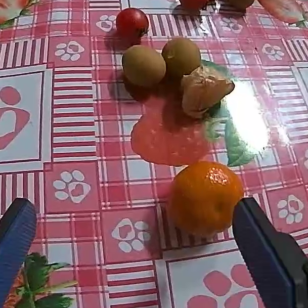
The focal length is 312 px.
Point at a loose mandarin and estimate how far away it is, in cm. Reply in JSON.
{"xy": [207, 196], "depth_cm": 13.7}
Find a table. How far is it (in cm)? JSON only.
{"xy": [91, 131], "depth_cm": 17.9}
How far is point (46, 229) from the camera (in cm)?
15.0
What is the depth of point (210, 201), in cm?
13.6
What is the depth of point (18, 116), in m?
0.179
